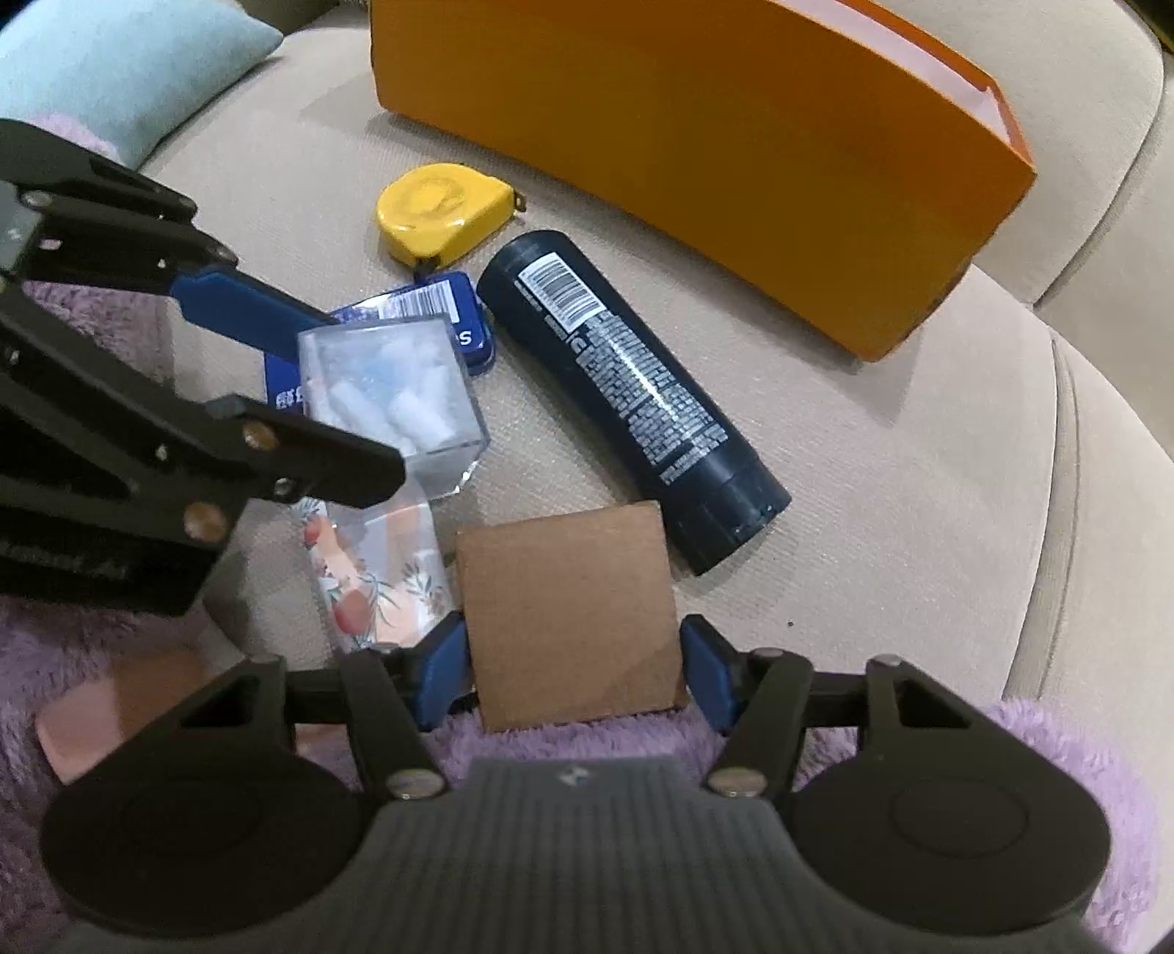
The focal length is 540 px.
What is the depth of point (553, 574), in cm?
12.5
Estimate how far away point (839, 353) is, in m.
0.217
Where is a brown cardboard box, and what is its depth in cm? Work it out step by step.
Position in the image: (569, 609)
Edges: (468, 634), (675, 603)
Span in the image = √((675 − 468)² + (634 − 603)²) = 209 px
Physical span ≈ 4.9 cm
Depth = focal length × physical span ÷ span in the image = 540 × 4.9 ÷ 209 = 12.7 cm
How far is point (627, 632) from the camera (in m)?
0.122
